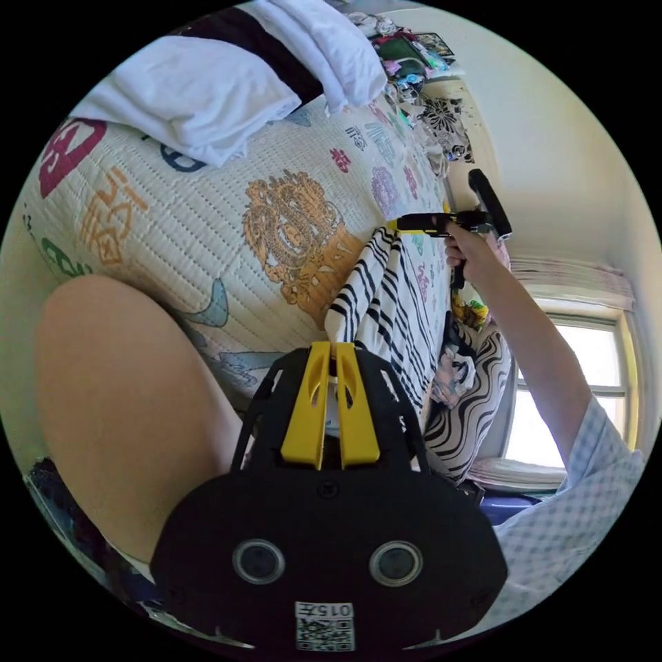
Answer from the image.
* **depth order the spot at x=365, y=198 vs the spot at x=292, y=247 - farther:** The spot at x=365, y=198
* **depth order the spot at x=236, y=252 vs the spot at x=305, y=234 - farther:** The spot at x=305, y=234
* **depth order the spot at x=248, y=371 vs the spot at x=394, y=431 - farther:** The spot at x=248, y=371
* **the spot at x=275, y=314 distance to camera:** 19.8cm
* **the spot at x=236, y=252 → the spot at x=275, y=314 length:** 7.5cm
